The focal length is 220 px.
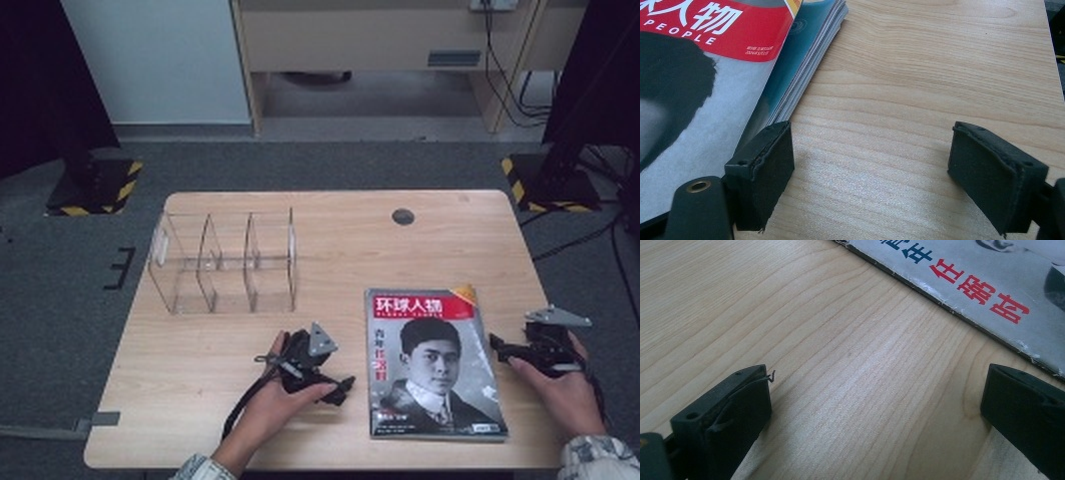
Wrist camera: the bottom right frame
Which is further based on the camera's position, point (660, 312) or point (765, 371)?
point (660, 312)

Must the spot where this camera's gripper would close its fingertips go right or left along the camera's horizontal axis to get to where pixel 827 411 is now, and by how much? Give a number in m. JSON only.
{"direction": "left", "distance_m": 0.021}

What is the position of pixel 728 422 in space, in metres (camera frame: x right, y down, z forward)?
(-0.035, 0.018, 0.061)

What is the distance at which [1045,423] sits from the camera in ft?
0.200

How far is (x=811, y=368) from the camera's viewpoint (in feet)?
0.346

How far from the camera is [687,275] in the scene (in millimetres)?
133

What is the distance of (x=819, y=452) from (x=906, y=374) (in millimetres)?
52

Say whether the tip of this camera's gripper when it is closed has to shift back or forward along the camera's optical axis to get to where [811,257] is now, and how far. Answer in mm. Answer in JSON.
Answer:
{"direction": "forward", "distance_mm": 25}

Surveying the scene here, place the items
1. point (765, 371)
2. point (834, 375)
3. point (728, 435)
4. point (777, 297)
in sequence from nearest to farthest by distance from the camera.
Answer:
point (728, 435)
point (765, 371)
point (834, 375)
point (777, 297)

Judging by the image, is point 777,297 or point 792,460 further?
point 777,297

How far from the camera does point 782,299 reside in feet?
0.406

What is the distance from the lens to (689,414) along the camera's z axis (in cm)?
5.5

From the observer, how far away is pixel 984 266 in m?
0.128

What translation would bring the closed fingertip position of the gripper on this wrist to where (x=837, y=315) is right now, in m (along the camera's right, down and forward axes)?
(-0.018, -0.032, 0.005)

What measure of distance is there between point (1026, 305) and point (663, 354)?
19.1 cm

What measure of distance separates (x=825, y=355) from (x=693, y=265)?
10.8 centimetres

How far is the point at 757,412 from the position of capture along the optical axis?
0.246ft

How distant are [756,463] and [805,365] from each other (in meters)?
0.046

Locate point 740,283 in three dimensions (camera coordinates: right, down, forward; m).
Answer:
(-0.067, -0.046, 0.129)

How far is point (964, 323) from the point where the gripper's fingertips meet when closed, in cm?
5.7

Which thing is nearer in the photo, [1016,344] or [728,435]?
[728,435]

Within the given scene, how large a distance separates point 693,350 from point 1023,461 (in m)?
0.159

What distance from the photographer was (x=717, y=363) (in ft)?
0.350

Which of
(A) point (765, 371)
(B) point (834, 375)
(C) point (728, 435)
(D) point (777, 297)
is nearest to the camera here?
(C) point (728, 435)

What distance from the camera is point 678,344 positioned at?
11.1cm

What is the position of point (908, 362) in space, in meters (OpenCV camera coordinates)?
(0.027, 0.001, 0.106)

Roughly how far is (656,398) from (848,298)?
0.346ft
